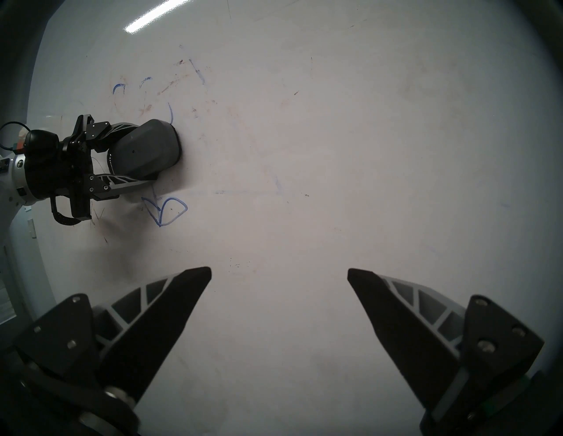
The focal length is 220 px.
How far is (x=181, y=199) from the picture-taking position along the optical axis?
275mm

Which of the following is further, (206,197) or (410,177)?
(206,197)

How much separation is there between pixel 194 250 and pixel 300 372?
0.221m

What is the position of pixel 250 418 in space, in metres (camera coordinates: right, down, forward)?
(-0.050, 0.367, 0.321)

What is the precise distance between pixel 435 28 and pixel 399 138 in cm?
12.2

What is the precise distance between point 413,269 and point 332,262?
0.082m

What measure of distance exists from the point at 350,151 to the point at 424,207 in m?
0.089

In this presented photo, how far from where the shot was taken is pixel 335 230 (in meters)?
0.223

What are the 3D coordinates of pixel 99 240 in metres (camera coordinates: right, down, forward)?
(-0.325, 0.051, 0.348)

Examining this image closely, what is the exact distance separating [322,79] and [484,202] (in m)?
0.198

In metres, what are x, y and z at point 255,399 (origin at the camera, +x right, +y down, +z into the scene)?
(-0.038, 0.303, 0.305)

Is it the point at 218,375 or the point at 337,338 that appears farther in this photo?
the point at 218,375

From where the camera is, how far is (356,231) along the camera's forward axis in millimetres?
217

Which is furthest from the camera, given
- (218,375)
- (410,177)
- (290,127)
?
(218,375)

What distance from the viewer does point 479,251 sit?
181mm

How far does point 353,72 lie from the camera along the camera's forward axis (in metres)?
0.191

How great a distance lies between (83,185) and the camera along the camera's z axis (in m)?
0.233

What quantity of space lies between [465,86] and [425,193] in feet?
0.366

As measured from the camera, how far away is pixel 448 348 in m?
0.046

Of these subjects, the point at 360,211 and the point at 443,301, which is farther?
the point at 360,211

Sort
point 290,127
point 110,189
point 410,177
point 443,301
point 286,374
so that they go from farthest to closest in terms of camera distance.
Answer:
point 286,374 → point 110,189 → point 290,127 → point 410,177 → point 443,301

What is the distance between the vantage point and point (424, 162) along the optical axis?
18.7 cm

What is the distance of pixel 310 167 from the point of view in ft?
0.721
